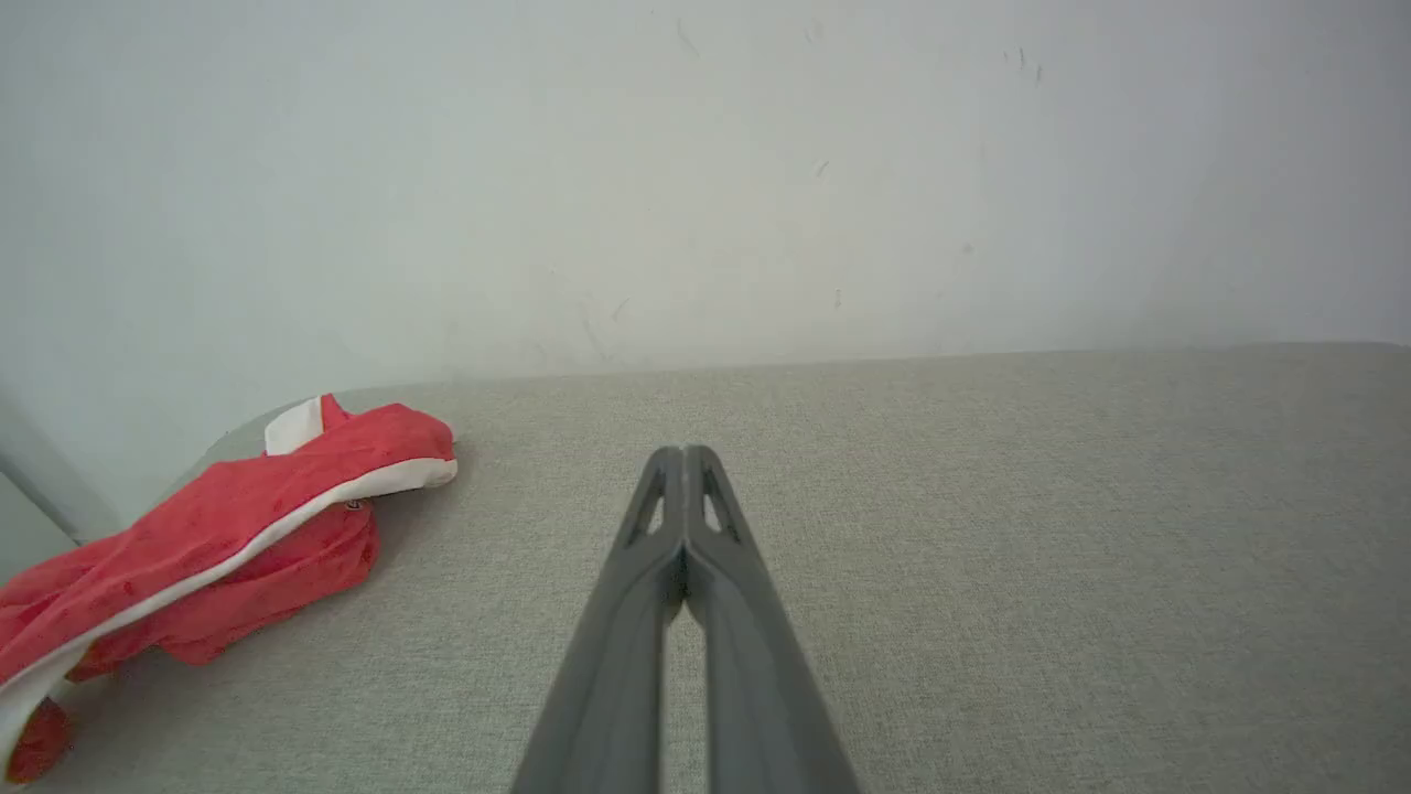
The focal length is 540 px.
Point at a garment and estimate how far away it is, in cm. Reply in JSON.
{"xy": [257, 542], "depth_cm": 22.3}
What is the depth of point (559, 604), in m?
0.245
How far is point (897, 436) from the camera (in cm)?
33.8
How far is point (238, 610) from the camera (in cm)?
22.4
